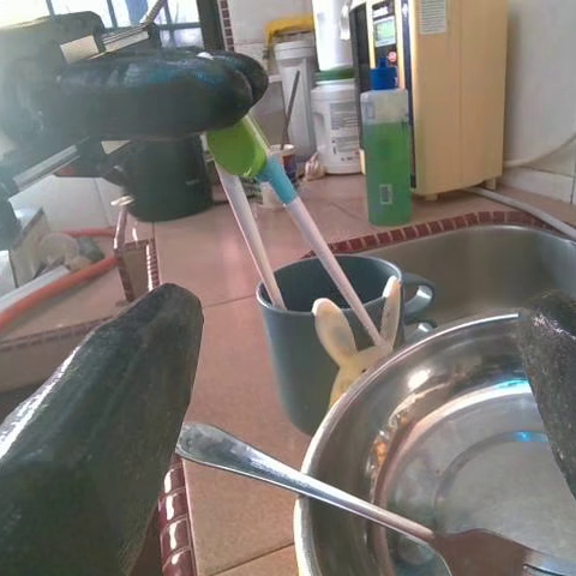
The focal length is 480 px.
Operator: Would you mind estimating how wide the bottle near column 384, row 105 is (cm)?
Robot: 6.0 cm
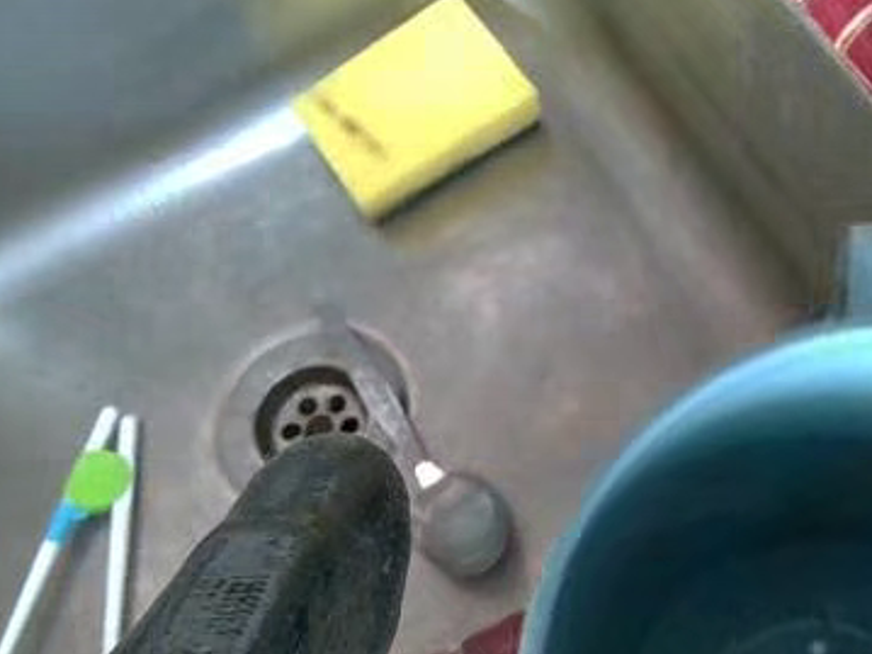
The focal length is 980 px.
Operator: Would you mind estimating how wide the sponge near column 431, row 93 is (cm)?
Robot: 9.3 cm
